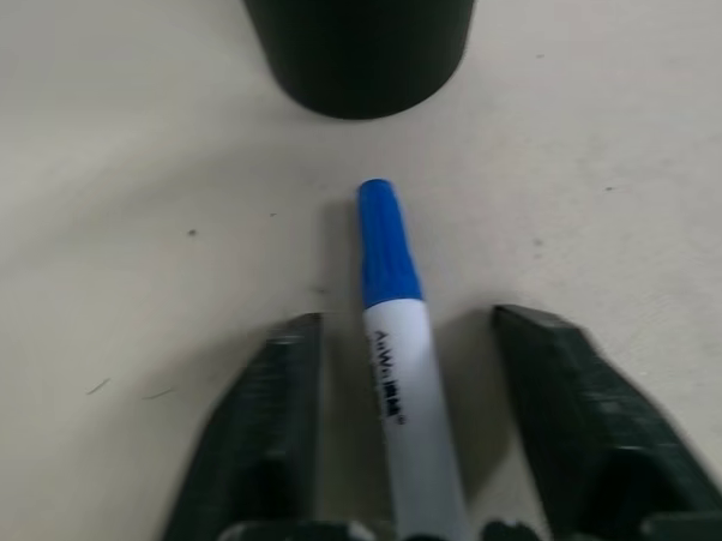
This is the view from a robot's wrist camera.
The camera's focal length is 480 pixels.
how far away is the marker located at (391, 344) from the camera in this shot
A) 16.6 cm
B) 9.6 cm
B)
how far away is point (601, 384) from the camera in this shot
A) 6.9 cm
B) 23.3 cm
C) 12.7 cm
A)
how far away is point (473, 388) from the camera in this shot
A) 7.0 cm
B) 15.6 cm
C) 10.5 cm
C)
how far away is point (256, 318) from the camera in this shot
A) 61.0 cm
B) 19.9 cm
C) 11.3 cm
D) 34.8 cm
C)
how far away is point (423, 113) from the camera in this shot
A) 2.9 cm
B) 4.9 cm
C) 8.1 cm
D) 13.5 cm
D)
